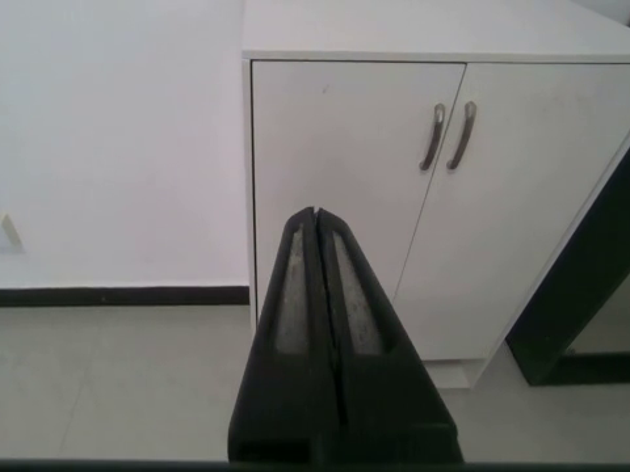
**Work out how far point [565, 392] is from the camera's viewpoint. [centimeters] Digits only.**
119.5

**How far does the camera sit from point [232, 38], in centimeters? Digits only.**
77.7

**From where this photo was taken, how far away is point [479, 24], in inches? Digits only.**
25.2

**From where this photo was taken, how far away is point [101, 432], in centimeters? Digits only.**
98.1

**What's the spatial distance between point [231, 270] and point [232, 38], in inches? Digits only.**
24.4

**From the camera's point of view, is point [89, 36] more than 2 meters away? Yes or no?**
no

